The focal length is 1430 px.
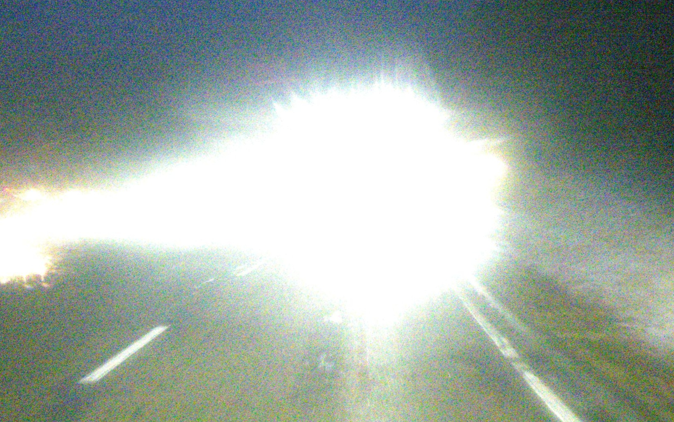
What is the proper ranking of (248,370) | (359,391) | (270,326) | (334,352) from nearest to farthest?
1. (359,391)
2. (248,370)
3. (334,352)
4. (270,326)

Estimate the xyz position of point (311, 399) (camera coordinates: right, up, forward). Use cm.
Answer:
(-18, -133, 1023)

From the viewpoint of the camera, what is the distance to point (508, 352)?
12.9 metres

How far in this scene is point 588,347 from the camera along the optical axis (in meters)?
13.4

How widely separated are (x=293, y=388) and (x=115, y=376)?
146cm

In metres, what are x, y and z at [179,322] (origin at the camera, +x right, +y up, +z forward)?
(-1.69, -1.18, 15.34)

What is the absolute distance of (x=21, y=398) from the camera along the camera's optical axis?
9925mm

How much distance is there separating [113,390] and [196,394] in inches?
23.8

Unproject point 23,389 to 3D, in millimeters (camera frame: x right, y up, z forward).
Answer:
(-2263, -1281, 10367)

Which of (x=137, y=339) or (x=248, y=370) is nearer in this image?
(x=248, y=370)

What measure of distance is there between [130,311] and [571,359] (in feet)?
22.3

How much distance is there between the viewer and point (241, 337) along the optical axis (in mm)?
13881

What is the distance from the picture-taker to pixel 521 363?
12192mm

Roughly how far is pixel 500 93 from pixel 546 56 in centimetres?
251

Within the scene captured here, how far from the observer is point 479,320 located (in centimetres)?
1606

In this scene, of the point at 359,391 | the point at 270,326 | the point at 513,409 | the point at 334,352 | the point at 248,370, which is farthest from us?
the point at 270,326

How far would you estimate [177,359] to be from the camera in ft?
39.6

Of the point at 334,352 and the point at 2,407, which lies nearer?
the point at 2,407

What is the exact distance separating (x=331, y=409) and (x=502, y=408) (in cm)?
126

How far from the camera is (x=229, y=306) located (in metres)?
17.1

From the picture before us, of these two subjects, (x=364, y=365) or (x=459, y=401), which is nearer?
(x=459, y=401)

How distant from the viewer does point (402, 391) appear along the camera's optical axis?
10.4 meters

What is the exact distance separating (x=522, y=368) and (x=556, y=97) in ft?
167
